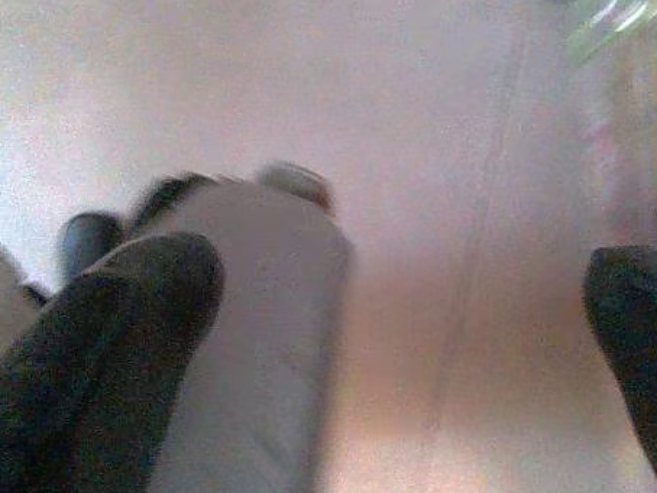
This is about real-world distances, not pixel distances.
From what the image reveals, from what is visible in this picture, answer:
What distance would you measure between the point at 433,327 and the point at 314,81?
270mm

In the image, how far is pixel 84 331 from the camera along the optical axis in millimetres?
68

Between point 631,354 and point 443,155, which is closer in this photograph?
point 631,354

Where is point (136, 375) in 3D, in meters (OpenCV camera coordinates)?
(-0.024, 0.016, 0.075)

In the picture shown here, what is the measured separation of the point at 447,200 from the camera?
577 millimetres

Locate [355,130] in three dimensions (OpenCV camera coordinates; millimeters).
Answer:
(27, -114, 571)

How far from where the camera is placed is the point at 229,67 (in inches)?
21.95

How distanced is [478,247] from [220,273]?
20.29 inches

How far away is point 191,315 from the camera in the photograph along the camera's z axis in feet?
0.308

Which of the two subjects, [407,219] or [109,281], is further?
[407,219]

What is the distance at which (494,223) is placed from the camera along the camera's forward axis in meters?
0.593

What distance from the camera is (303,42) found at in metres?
0.562

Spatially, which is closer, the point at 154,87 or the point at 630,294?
the point at 630,294

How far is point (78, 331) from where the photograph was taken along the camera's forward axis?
0.224 feet

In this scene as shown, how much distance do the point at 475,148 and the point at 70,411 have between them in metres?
0.551

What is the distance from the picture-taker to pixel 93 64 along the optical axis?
553 millimetres

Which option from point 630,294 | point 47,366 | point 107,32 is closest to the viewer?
point 47,366

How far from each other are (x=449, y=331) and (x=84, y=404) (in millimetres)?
553

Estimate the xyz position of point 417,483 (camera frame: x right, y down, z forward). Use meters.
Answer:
(0.090, 0.238, 0.597)

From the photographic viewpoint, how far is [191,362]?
107 mm

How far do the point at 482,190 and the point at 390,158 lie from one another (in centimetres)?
10.0

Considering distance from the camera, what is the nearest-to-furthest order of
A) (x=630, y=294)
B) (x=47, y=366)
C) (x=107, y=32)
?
1. (x=47, y=366)
2. (x=630, y=294)
3. (x=107, y=32)
